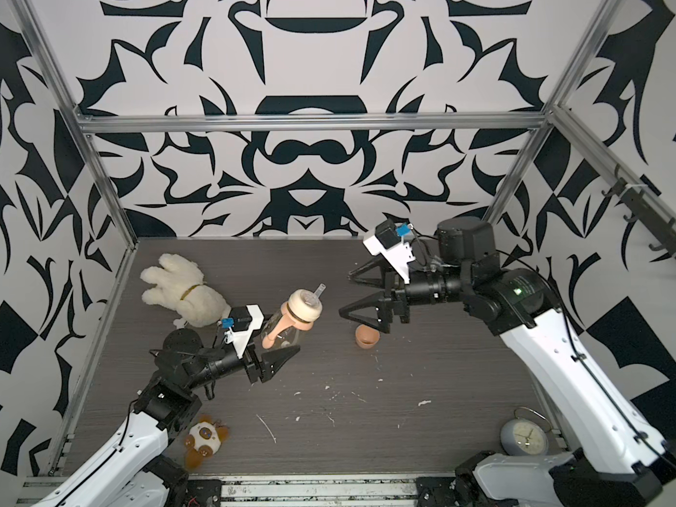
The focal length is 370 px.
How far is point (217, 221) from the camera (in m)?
1.22
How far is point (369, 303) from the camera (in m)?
0.53
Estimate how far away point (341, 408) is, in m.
0.88
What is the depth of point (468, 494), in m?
0.66
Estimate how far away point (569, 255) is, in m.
0.88
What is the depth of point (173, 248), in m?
1.26
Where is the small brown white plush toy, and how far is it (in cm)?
(205, 439), 80.5 cm
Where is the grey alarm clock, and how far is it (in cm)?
(516, 433), 80.6 cm
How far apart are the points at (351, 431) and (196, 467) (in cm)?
35.2
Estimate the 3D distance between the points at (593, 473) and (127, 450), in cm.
57.4
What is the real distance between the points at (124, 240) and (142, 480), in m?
0.83
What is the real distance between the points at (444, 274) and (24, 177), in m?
0.86
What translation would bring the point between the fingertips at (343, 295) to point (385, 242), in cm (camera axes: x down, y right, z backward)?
-8.0, 4.9, 7.9
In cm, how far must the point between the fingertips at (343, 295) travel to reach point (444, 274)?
15.7
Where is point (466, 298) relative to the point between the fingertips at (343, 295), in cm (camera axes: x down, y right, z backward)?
-0.1, 14.9, 11.2
